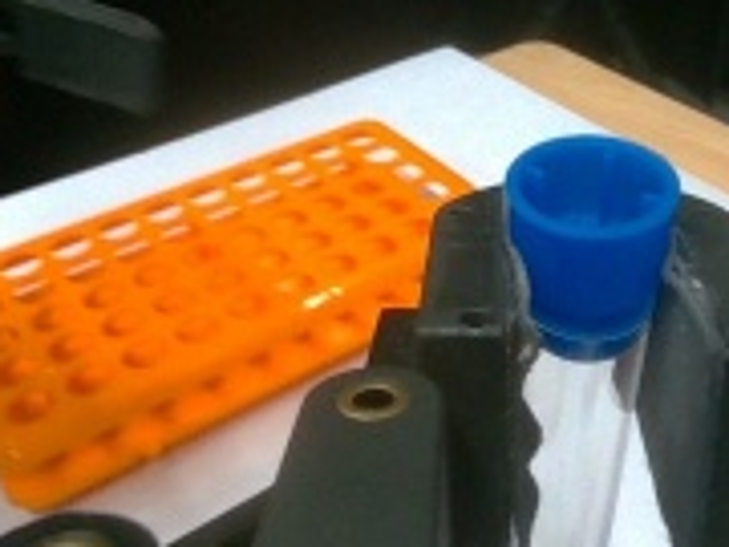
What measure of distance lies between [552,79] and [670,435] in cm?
61.6

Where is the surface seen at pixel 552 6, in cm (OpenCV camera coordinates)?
(36.8, -52.2, 165.9)

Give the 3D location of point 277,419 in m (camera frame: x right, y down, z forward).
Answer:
(-0.036, 0.063, 0.397)

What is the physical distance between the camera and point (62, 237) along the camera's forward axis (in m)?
0.433

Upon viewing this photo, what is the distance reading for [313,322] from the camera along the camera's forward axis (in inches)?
15.15

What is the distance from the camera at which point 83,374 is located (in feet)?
1.181

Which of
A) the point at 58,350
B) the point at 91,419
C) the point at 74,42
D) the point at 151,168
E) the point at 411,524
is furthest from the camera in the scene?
the point at 151,168

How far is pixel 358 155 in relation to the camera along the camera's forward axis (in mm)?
472

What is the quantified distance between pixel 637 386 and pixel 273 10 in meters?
1.255

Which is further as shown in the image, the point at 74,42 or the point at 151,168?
the point at 151,168

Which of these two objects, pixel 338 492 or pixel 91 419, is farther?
pixel 91 419

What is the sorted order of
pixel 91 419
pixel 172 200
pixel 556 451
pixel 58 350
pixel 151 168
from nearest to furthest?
pixel 556 451, pixel 91 419, pixel 58 350, pixel 172 200, pixel 151 168

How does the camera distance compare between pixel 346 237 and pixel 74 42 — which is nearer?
pixel 74 42

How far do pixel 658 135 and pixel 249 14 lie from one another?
797mm

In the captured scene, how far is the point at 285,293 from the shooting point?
395 mm

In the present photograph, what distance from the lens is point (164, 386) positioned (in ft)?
1.166

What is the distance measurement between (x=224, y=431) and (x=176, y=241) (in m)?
0.094

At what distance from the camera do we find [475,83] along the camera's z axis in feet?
2.063

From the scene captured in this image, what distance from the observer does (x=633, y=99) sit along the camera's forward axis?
0.634 metres

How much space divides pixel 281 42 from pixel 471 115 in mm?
772

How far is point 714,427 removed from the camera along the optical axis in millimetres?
74

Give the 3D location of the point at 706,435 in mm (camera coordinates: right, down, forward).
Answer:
(30, 14, 75)
